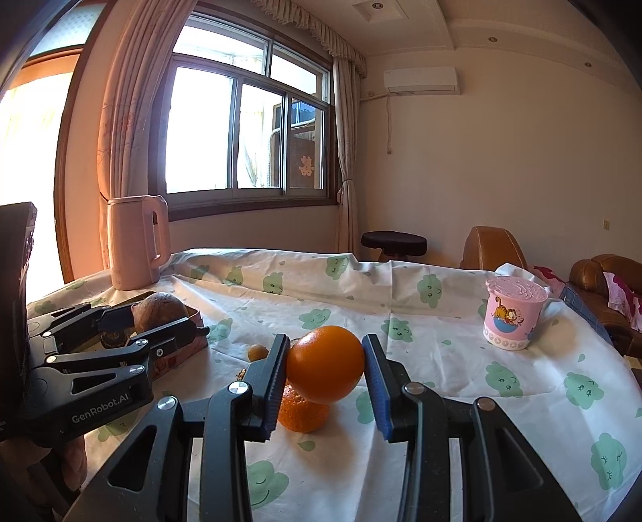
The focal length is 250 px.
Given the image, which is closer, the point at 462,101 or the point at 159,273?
the point at 159,273

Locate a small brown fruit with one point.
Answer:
[257,353]

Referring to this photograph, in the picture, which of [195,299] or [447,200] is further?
[447,200]

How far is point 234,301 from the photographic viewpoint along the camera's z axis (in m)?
0.414

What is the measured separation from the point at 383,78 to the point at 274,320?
2906 millimetres

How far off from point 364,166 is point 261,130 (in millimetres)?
1263

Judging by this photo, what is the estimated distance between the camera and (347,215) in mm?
2382

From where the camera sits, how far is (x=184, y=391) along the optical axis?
20.4cm

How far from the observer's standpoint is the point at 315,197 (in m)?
2.229

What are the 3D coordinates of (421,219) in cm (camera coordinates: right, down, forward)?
(98.7, -57.0, 229.5)

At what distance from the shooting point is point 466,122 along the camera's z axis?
1.745 m

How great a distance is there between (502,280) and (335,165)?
2.297 metres

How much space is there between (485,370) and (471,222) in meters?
2.255

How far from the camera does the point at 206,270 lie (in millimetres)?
505

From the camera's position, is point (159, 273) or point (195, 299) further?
point (159, 273)

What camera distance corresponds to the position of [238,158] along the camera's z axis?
1470mm

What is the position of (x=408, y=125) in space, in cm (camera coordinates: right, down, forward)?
(87.2, -156.1, 208.6)

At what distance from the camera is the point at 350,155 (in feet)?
7.271
